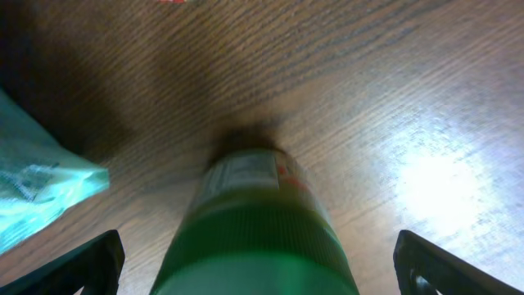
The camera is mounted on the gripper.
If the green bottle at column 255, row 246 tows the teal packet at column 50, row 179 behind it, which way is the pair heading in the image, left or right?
right
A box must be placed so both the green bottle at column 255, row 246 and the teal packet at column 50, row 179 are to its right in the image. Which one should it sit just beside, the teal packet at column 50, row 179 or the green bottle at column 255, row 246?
the teal packet
